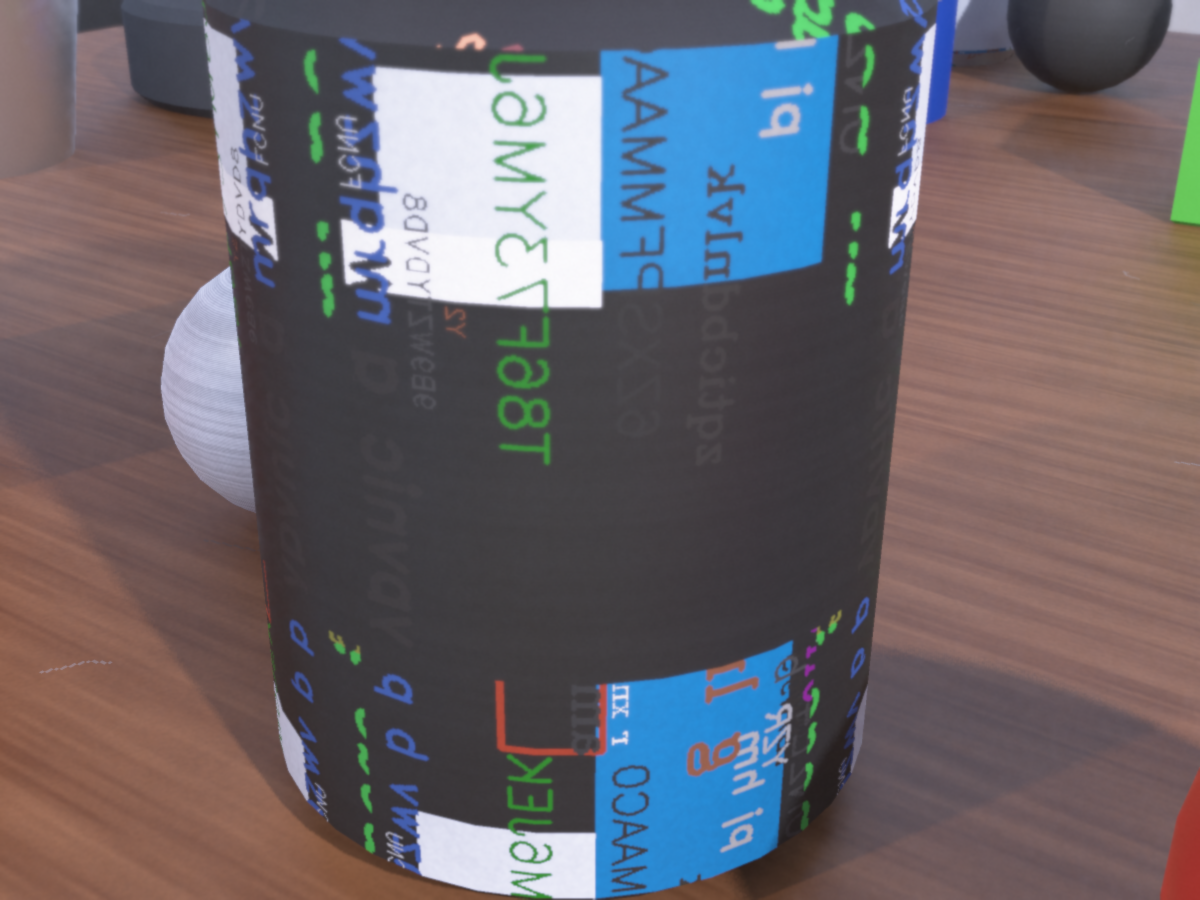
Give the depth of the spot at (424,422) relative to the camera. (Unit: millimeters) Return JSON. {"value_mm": 131}
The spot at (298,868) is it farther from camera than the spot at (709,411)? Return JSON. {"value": true}
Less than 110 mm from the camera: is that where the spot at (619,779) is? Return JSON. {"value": false}
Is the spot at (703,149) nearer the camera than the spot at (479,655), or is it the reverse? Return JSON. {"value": "spot at (703,149)"}
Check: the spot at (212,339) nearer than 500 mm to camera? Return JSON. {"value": true}
